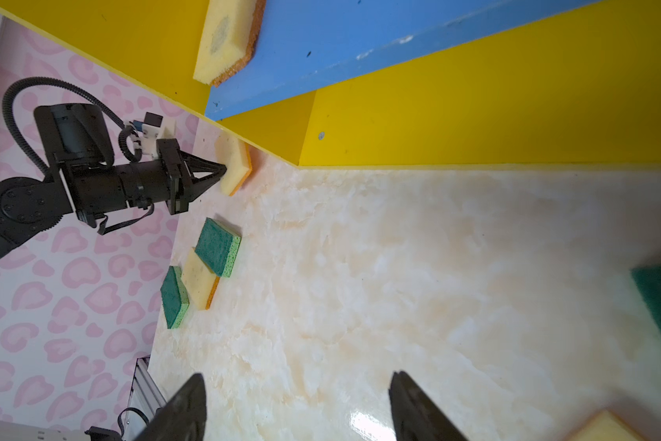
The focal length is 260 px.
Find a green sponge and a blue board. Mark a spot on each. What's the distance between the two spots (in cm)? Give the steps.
Green sponge: pixel (216, 249), depth ≈ 45.9 cm
Blue board: pixel (326, 41), depth ≈ 14.2 cm
Offset across the image ≈ 19.6 cm
Depth offset = 45.9 - 14.2 = 31.7 cm
Straight-line distance = √(offset across the image² + depth offset²) = √(19.6² + 31.7²) = 37.3 cm
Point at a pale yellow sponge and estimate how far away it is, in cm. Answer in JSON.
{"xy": [234, 17], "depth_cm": 19.2}
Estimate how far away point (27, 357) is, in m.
0.574
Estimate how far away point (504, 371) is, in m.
0.176
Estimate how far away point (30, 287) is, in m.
0.572
